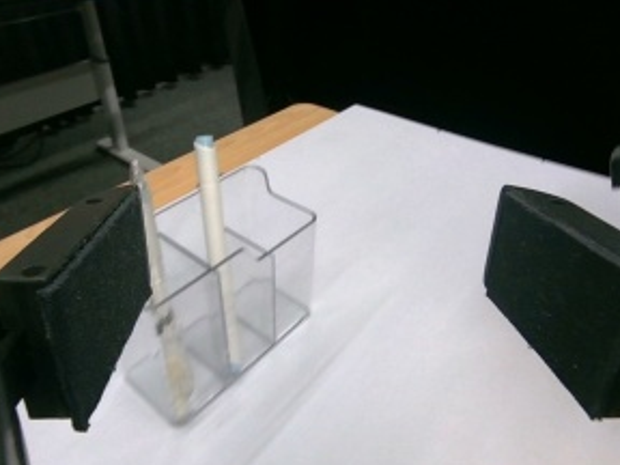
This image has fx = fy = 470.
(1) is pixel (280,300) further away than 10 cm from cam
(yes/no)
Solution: Yes
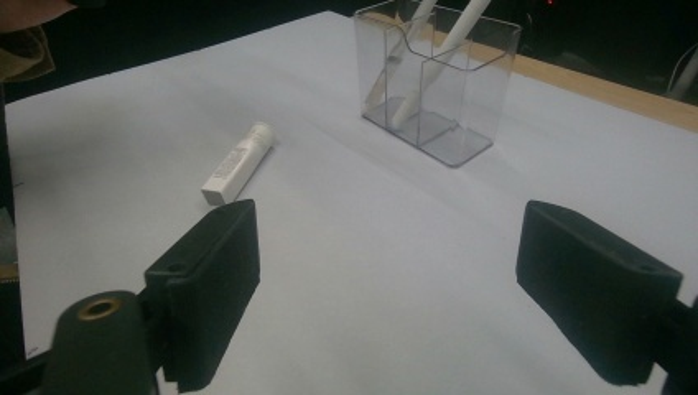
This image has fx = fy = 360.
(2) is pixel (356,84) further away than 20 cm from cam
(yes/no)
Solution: Yes
